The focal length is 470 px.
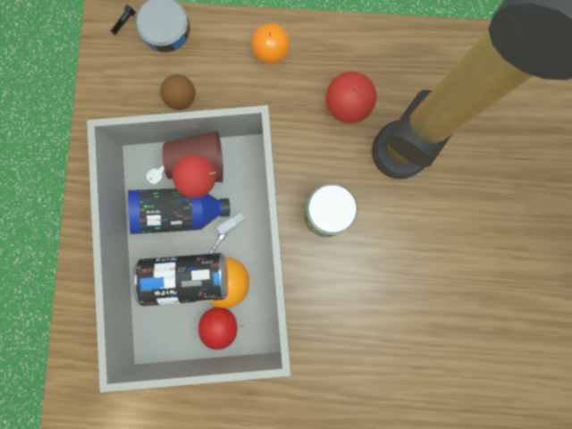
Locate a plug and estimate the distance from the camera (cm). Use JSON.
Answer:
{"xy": [230, 223], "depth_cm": 74.5}

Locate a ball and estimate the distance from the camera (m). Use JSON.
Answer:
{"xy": [178, 92], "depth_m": 0.738}

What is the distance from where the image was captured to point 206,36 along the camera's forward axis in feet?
2.634

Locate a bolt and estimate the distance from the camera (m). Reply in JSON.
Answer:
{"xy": [122, 19], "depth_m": 0.790}

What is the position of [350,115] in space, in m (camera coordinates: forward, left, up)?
(0.732, -0.102, 0.155)

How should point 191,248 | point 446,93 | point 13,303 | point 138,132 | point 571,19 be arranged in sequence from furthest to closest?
point 13,303, point 191,248, point 138,132, point 446,93, point 571,19

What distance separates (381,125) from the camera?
0.789 m

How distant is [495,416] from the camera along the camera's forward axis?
747 millimetres

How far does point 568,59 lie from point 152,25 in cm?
64.9

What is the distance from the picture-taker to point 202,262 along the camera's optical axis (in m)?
0.631

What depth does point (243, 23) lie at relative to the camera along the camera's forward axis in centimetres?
80.5

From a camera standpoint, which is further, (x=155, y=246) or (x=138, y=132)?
(x=155, y=246)

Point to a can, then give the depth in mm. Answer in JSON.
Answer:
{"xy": [180, 279], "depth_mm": 620}

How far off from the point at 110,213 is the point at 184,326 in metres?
0.217

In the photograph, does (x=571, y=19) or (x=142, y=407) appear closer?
(x=571, y=19)

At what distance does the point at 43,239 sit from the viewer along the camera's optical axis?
1657mm

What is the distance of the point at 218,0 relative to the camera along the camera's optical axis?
5.697 feet

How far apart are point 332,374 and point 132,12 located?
691mm

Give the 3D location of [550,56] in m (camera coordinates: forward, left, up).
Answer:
(0.316, -0.179, 0.107)

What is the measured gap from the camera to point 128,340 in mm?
731

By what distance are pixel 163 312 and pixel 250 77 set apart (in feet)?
1.378
